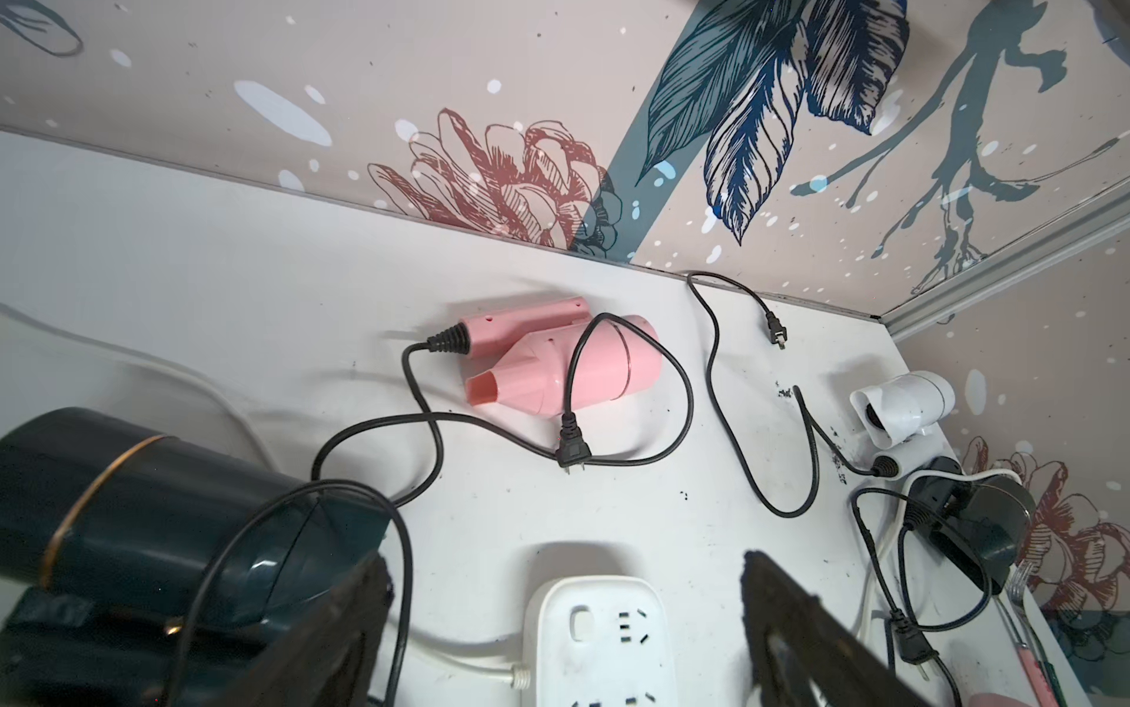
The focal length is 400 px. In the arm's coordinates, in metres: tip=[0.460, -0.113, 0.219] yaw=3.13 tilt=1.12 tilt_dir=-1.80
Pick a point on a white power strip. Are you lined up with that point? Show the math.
White power strip: at (598, 658)
Spot straight below the gripper: (431, 614)
Offset right in the picture ~ 0.100 m
Offset up in the picture ~ -0.022 m
Picture right, in the arm's axes = (cos(yaw), sin(yaw)) = (cos(3.13), sin(3.13)) = (-1.000, 0.012)
Picture up, in the arm's axes = (-sin(yaw), cos(yaw)) = (-0.012, -1.000)
Move = offset right * picture right + offset up * picture up = 0.100 * (-1.000, 0.012) + (-0.022) * (-0.012, -1.000) = (-0.100, 0.023) m
Goal = tip + move = (0.460, -0.113) + (-0.100, 0.023) = (0.360, -0.090) m
Length of the move = sqrt((-0.100)**2 + 0.023**2) = 0.103 m
Lined up (within 0.02 m)? 0.103 >= 0.02, so no
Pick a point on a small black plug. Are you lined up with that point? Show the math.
Small black plug: at (571, 452)
Spot straight below the gripper: (431, 614)
Offset right in the picture ~ 0.084 m
Offset up in the picture ~ 0.100 m
Picture right, in the arm's axes = (cos(yaw), sin(yaw)) = (cos(3.13), sin(3.13)) = (-1.000, 0.012)
Picture up, in the arm's axes = (-sin(yaw), cos(yaw)) = (-0.012, -1.000)
Move = offset right * picture right + offset up * picture up = 0.084 * (-1.000, 0.012) + 0.100 * (-0.012, -1.000) = (-0.085, -0.099) m
Goal = tip + move = (0.460, -0.113) + (-0.085, -0.099) = (0.375, -0.212) m
Length of the move = sqrt((-0.085)**2 + (-0.099)**2) = 0.130 m
Lined up (within 0.02 m)? 0.130 >= 0.02, so no
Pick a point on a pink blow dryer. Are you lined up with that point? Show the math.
Pink blow dryer: at (535, 334)
Spot straight below the gripper: (431, 614)
Offset right in the picture ~ 0.036 m
Offset up in the picture ~ 0.164 m
Picture right, in the arm's axes = (cos(yaw), sin(yaw)) = (cos(3.13), sin(3.13)) = (-1.000, 0.012)
Picture up, in the arm's axes = (-sin(yaw), cos(yaw)) = (-0.012, -1.000)
Move = offset right * picture right + offset up * picture up = 0.036 * (-1.000, 0.012) + 0.164 * (-0.012, -1.000) = (-0.038, -0.164) m
Goal = tip + move = (0.460, -0.113) + (-0.038, -0.164) = (0.422, -0.277) m
Length of the move = sqrt((-0.038)**2 + (-0.164)**2) = 0.168 m
Lined up (within 0.02 m)? 0.168 >= 0.02, so no
